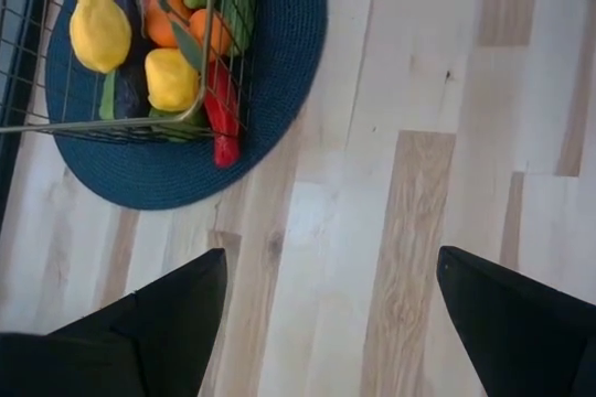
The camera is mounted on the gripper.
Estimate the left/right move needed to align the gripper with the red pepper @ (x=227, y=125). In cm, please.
About 7.7 centimeters to the left.
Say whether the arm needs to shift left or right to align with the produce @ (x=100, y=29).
I'm going with left.
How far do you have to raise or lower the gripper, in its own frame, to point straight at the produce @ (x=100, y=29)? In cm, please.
It's 9.3 centimeters up.
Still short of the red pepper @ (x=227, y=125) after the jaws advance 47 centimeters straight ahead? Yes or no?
no
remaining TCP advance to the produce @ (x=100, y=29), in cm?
Approx. 25.0 centimeters.
